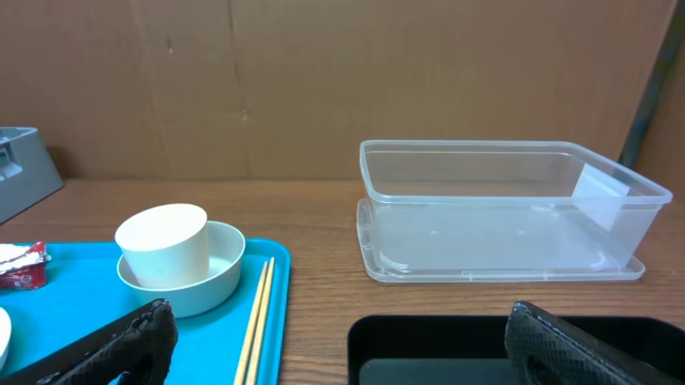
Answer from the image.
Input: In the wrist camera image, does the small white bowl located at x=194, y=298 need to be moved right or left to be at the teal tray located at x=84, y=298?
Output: left
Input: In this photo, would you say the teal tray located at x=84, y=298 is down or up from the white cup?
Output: down
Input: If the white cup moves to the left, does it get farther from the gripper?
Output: yes
